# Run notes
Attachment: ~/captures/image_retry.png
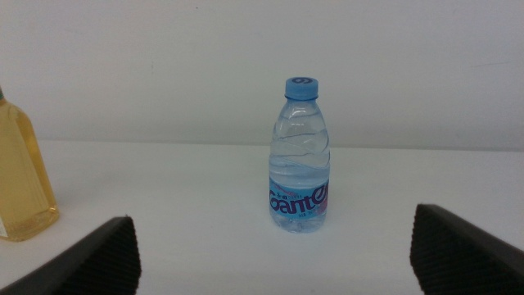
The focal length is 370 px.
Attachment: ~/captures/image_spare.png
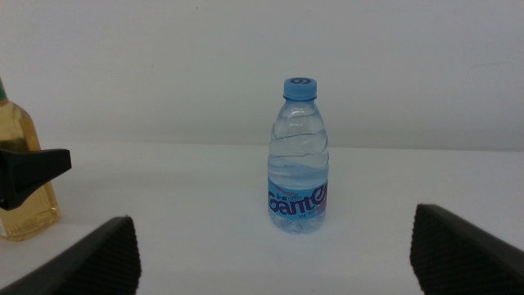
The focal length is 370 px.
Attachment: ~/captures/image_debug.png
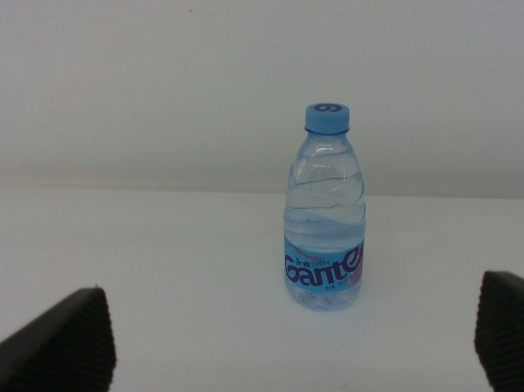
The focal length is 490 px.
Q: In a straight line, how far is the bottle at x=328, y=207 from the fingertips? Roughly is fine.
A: 9 inches.
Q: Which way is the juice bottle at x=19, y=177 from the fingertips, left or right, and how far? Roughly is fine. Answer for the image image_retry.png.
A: Best guess: 10 inches left.
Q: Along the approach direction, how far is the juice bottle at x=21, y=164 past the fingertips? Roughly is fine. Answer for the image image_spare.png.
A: Roughly 8 inches ahead of the tips.
